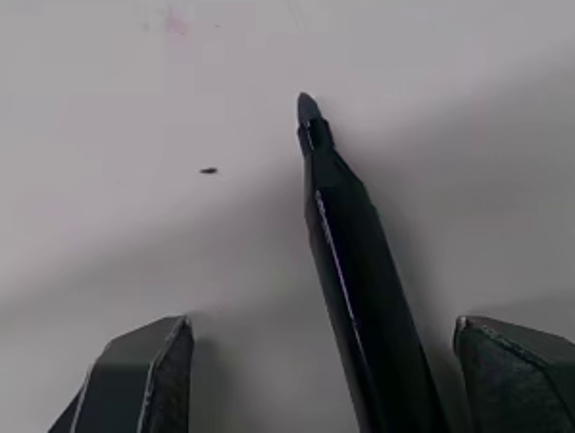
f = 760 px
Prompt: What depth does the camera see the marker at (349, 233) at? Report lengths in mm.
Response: Approximately 107 mm

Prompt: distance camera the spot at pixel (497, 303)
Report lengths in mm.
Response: Approximately 112 mm

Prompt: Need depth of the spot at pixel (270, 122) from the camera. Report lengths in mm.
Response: Approximately 127 mm

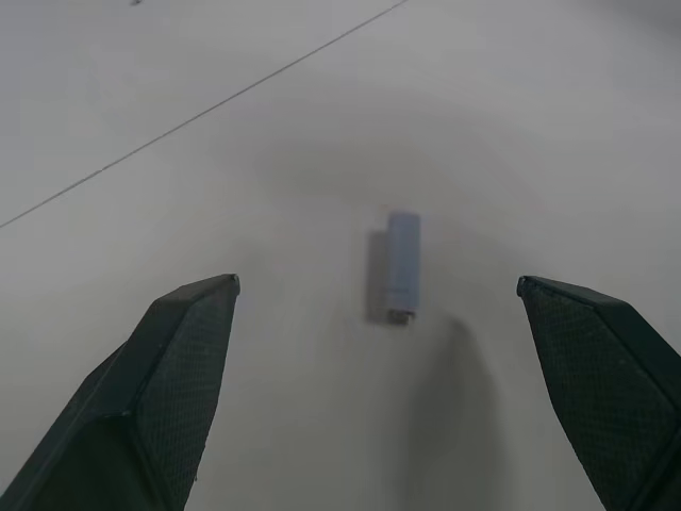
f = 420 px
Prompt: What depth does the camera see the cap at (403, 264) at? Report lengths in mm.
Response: Approximately 122 mm

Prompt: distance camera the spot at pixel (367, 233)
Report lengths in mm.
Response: Approximately 128 mm

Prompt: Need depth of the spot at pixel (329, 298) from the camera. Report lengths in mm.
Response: Approximately 117 mm

